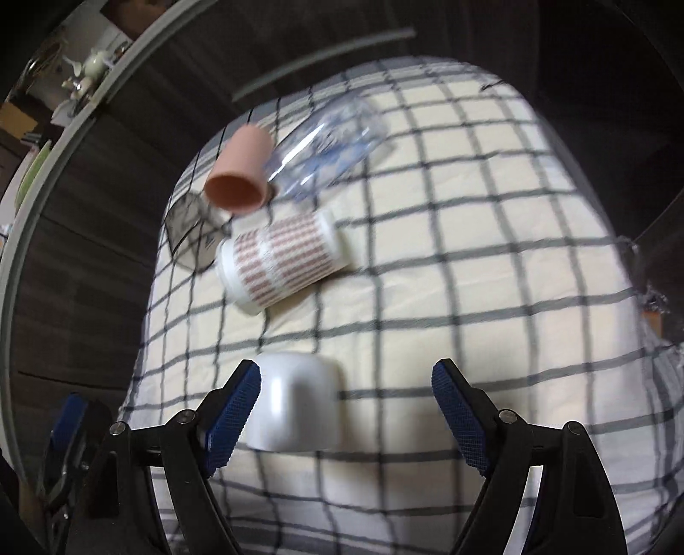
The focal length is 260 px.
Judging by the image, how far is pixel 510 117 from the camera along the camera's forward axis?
20.8 cm

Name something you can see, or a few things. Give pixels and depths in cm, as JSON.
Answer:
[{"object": "checked cloth", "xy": [470, 256], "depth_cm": 19.3}, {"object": "plain white cup", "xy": [295, 401], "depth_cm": 16.9}]

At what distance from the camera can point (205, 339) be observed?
0.264 m

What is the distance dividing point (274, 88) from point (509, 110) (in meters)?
0.709

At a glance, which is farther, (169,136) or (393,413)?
(169,136)

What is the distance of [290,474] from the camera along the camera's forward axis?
18.9 centimetres

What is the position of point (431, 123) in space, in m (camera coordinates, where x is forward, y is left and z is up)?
(0.241, -0.097, 0.193)

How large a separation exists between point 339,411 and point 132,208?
910 millimetres

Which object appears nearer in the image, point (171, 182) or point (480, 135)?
point (480, 135)

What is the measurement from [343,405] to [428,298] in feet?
0.351

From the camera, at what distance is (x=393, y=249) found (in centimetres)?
21.8

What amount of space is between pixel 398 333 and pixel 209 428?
155 mm

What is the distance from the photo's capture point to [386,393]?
18.6cm

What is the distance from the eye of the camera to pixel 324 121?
207mm

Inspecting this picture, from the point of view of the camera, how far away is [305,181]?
0.764ft

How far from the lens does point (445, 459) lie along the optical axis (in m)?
0.157

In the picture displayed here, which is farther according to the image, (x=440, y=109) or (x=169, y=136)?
(x=169, y=136)

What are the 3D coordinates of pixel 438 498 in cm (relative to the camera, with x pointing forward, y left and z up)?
(14.7, -7.1, -15.8)
